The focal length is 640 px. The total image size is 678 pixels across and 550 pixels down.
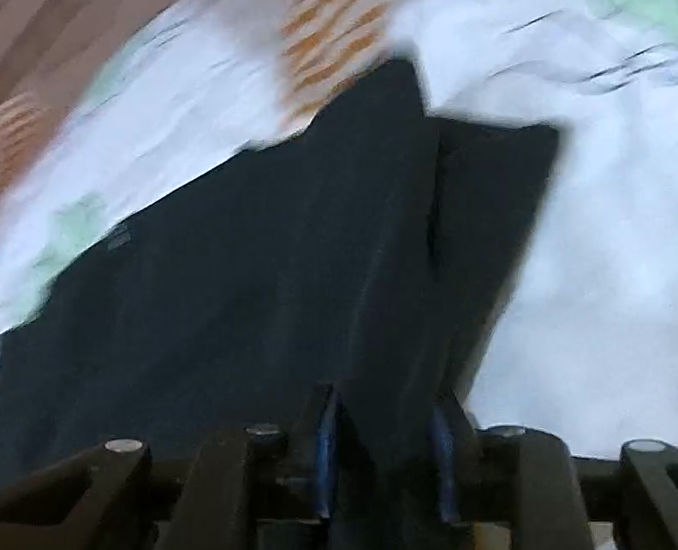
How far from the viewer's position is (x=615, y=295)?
16.5cm

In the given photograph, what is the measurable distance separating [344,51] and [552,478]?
352mm

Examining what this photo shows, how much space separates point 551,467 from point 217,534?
1.81 inches

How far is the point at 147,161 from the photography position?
0.560 m

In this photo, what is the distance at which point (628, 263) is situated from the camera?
167 millimetres

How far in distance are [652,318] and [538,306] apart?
0.122ft

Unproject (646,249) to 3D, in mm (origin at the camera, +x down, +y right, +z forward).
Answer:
(-7, 86, 164)

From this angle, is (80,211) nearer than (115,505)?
No

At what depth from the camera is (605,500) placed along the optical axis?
0.084 metres

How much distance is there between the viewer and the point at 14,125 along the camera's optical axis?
120.7cm

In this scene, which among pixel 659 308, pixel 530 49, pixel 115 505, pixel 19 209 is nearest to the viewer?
pixel 115 505

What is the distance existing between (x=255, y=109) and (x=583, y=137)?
284 mm

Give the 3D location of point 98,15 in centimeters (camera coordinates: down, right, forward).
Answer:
(-51.0, -48.6, 113.5)

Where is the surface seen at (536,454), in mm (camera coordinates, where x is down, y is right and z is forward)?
(26, 28, 87)

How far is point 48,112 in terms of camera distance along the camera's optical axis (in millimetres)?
1152

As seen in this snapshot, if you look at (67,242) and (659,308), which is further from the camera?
(67,242)

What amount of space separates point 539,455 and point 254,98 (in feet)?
1.326

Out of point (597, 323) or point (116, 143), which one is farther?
point (116, 143)

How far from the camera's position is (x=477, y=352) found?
0.565 feet

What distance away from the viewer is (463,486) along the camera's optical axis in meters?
0.093

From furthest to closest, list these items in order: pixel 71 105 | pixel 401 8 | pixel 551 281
pixel 71 105, pixel 401 8, pixel 551 281

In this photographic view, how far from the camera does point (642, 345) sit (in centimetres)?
14.9

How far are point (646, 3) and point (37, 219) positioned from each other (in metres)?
0.746
